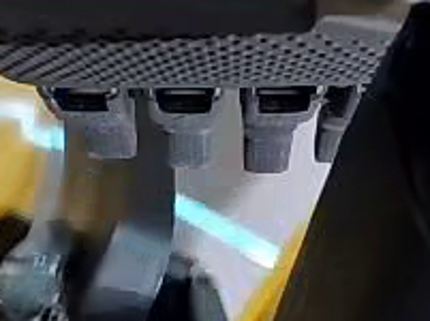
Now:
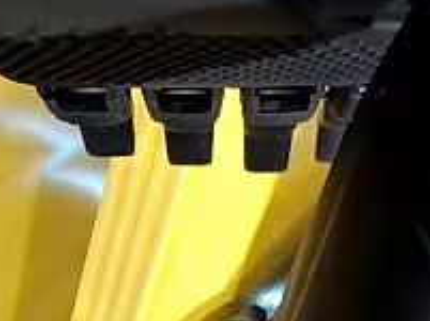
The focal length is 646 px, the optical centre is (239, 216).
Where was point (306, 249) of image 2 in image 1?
on the gripper
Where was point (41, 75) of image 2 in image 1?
on the gripper
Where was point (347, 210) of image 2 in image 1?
on the gripper
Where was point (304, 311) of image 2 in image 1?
on the gripper
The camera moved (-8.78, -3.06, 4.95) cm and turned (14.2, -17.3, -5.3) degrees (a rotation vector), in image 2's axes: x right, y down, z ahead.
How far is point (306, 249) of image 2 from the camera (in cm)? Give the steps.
In image 1: it moves with the camera, so can't triangulate
Estimated depth: about 7.5 cm
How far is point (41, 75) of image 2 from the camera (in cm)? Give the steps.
In image 1: it moves with the camera, so can't triangulate
Estimated depth: about 10.2 cm
